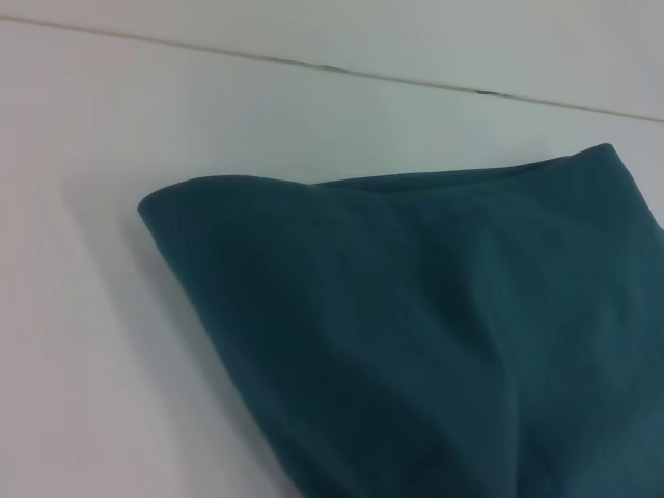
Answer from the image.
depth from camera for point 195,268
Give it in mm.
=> 216 millimetres
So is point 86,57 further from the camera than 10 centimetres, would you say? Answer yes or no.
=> Yes
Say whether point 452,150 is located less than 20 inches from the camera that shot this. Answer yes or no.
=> Yes
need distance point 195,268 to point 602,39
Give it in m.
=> 0.426 metres
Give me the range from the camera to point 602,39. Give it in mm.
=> 503 millimetres
